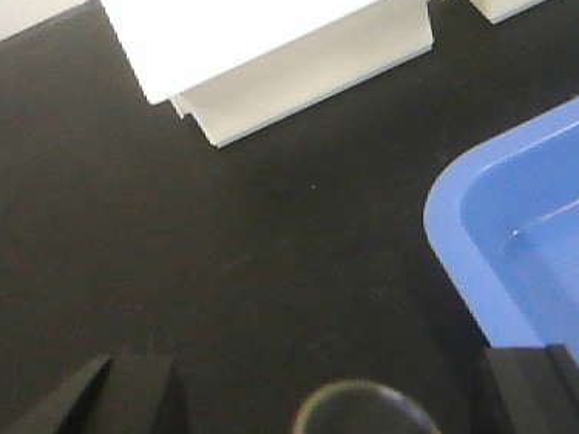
Prompt: Range to the spot at (84, 176)?
(A) 43.6cm
(B) 64.3cm
Response: (A) 43.6cm

Prompt: 5cm: is the spot at (107, 371) farther than that from the camera?
(A) No
(B) Yes
Response: (B) Yes

Prompt: Which sits in front relative to the camera, the spot at (280, 108) or the spot at (360, 365)?
(A) the spot at (280, 108)
(B) the spot at (360, 365)
Response: (B) the spot at (360, 365)

Prompt: the depth at the spot at (264, 71)?
(A) 63.6cm
(B) 22.2cm
(C) 13.1cm
(D) 37.6cm
Response: (D) 37.6cm

Prompt: Please report the distance between the lens and the spot at (71, 301).
(A) 7.1cm
(B) 12.2cm
(C) 36.5cm
(D) 21.1cm
Response: (C) 36.5cm

